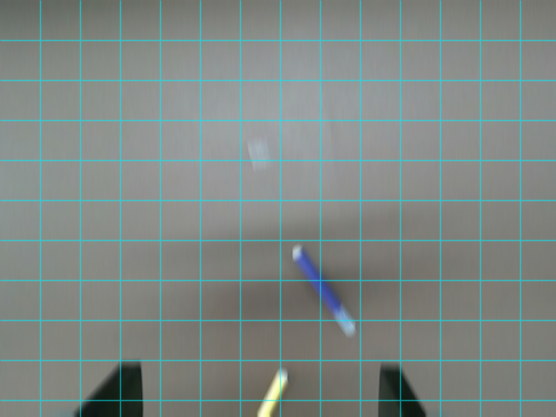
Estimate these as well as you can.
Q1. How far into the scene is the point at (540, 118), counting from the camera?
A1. approx. 0.489 meters

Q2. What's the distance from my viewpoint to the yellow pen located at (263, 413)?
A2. approx. 0.535 meters

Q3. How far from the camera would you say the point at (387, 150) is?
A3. approx. 0.501 meters

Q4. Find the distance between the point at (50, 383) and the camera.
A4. approx. 0.554 meters

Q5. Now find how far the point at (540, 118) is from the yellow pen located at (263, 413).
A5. approx. 0.522 meters

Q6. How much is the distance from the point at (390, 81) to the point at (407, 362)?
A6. approx. 0.368 meters

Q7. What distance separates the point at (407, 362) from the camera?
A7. approx. 0.532 meters

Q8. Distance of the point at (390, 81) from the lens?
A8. approx. 0.491 meters

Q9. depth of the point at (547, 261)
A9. approx. 0.510 meters

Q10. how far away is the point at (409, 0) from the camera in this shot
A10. approx. 0.480 meters

